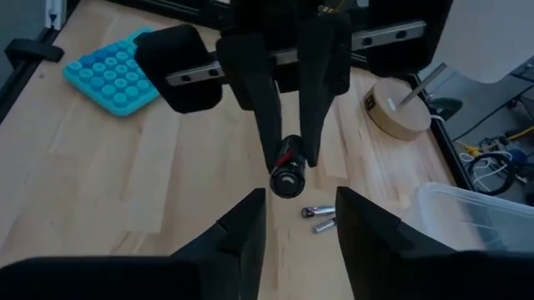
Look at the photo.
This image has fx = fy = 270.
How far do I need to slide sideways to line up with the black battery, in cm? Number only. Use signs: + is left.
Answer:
0.3
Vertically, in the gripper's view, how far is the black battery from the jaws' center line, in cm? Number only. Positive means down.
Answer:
-0.6
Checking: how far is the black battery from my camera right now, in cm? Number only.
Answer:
10.9
